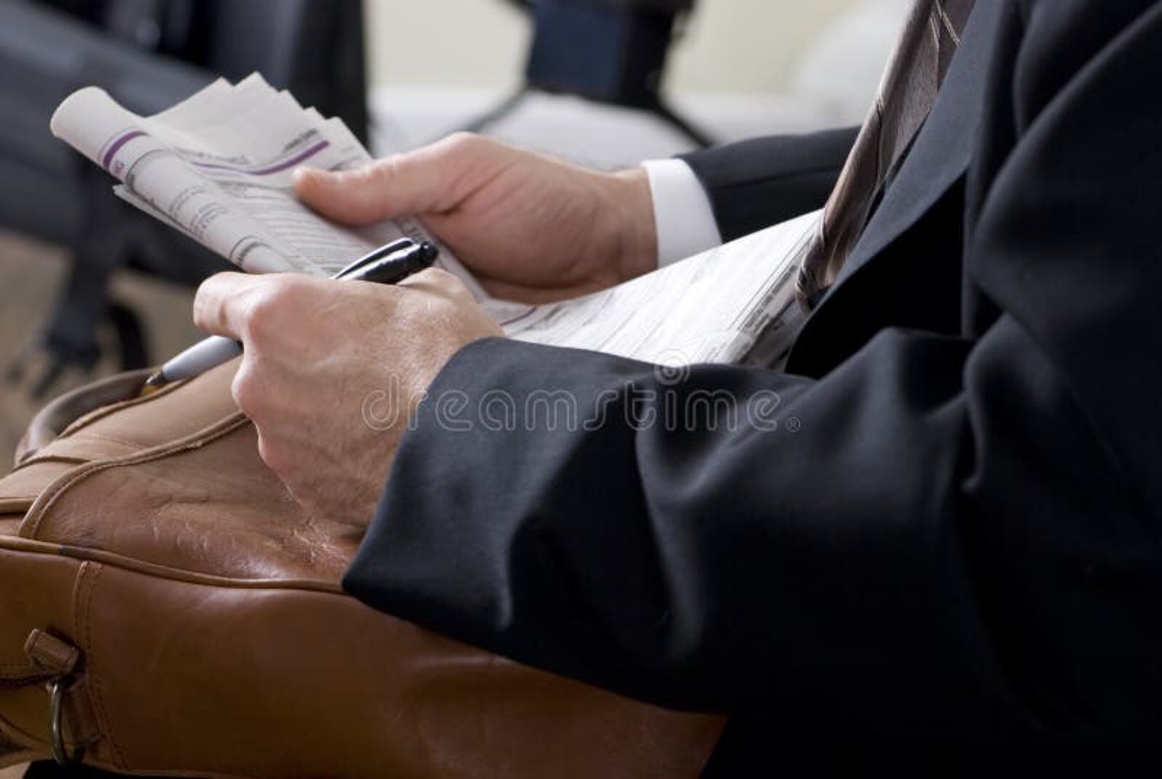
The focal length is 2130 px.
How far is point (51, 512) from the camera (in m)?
0.853
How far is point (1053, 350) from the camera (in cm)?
73.2
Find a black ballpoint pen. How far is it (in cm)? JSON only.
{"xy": [362, 268], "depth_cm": 93.8}
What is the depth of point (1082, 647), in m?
0.748
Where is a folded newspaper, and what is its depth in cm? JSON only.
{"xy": [273, 231], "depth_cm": 97.0}
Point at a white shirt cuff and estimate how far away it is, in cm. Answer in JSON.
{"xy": [680, 211], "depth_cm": 112.3}
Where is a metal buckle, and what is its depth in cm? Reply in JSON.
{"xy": [58, 724], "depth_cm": 85.1}
